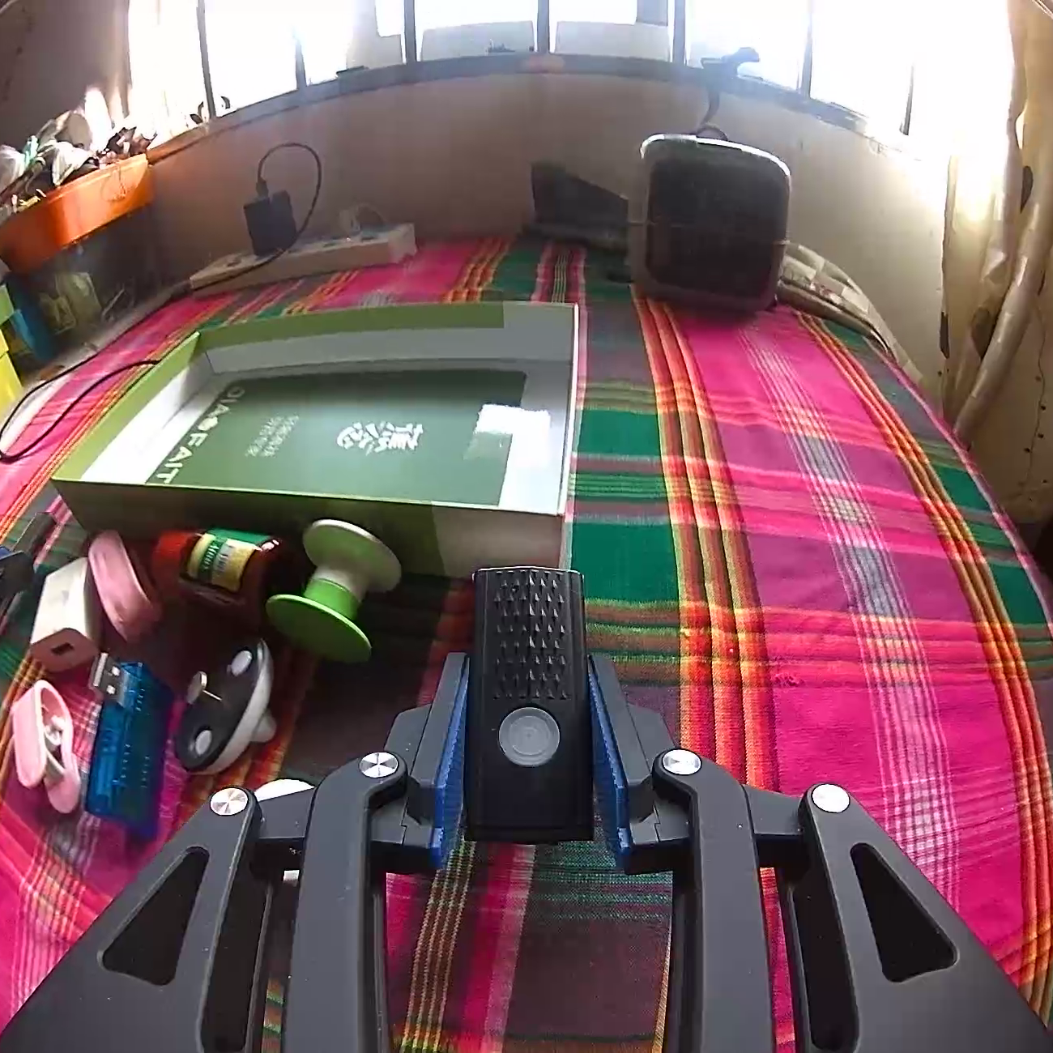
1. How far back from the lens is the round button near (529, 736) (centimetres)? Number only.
9.8
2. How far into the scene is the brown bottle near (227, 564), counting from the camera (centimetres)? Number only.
13.1
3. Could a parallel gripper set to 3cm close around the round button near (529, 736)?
Yes
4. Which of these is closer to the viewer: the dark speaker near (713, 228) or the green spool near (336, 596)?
green spool
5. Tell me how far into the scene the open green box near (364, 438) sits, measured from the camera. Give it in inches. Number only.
8.5
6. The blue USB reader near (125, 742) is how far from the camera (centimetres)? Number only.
10.3
